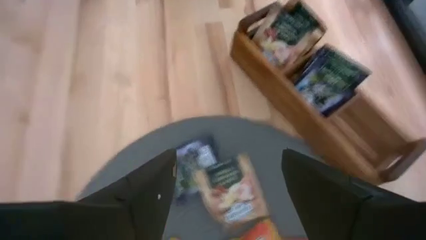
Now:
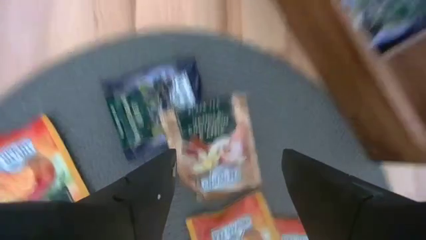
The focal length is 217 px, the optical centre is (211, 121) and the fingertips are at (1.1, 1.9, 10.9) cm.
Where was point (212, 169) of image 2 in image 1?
[232, 205]
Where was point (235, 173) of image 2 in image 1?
[248, 207]
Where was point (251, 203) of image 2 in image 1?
[263, 227]
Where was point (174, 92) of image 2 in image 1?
[201, 157]
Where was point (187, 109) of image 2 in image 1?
[210, 167]
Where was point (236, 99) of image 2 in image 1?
[241, 156]
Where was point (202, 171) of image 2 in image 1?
[224, 208]
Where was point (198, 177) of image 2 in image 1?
[222, 212]
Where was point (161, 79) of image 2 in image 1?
[192, 150]
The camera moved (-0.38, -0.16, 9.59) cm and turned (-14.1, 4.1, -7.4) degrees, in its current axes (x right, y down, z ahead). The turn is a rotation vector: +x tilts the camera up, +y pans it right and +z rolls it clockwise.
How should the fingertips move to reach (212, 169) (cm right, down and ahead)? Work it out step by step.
Match in image 1: (232, 205)
Lens distortion: small
Without the rotation = (232, 205) rotated by (14.1, -4.1, 7.4) degrees = (209, 149)
Disparity in y = 149 - 169 = -20 px
Pixels from centre = 149 - 121 = 28 px
Depth = (focal length × move down - pixels from centre × move ahead) / disparity = (217 × (-0.16) - 28 × 9.59) / (-20) = (-34.72 - 268.52) / (-20) = -303.24 / (-20) = 15.2 cm
Right of the camera = (x - centre x) × depth / focal length = (212 - 211) × 15.2 / 217 = 0.1 cm
Down from the camera = (y - centre y) × depth / focal length = (169 - 121) × 15.2 / 217 = 3.4 cm
Offset = (right, down, depth) - fingertips = (0.1, 3.4, 15.2) - (1.1, 1.9, 10.9) = (-1.0, 1.5, 4.3) cm
Between the fingers? no
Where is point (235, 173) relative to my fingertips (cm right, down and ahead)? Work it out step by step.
Match in image 1: (248, 207)
Lens distortion: small
Without the rotation = (248, 207) rotated by (14.1, -4.1, 7.4) degrees = (223, 152)
Disparity in y = 152 - 173 = -21 px
Pixels from centre = 152 - 121 = 31 px
Depth = (focal length × move down - pixels from centre × move ahead) / disparity = (217 × (-0.16) - 31 × 9.59) / (-21) = (-34.72 - 297.29) / (-21) = -332.01 / (-21) = 15.8 cm
Right of the camera = (x - centre x) × depth / focal length = (235 - 211) × 15.8 / 217 = 1.7 cm
Down from the camera = (y - centre y) × depth / focal length = (173 - 121) × 15.8 / 217 = 3.8 cm
Offset = (right, down, depth) - fingertips = (1.7, 3.8, 15.8) - (1.1, 1.9, 10.9) = (0.6, 1.9, 4.9) cm
Between the fingers? no
